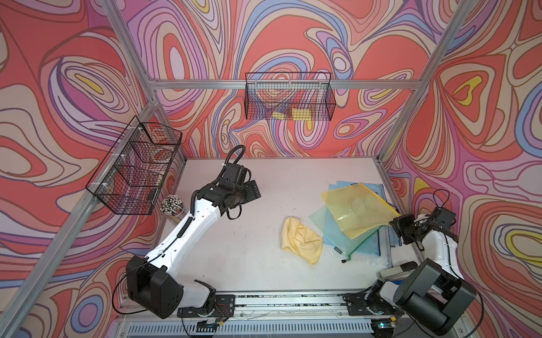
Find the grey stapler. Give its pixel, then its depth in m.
(402, 269), 0.786 m
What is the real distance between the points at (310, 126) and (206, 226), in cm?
82.2
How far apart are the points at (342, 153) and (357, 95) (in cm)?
36.5
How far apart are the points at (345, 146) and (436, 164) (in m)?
0.463
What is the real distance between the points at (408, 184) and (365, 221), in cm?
31.4
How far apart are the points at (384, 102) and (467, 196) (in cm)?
53.9
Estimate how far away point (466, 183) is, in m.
0.711
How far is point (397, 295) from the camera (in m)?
0.465
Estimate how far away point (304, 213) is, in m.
0.996
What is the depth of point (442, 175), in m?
0.812
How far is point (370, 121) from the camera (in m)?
1.084
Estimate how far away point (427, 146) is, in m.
0.891
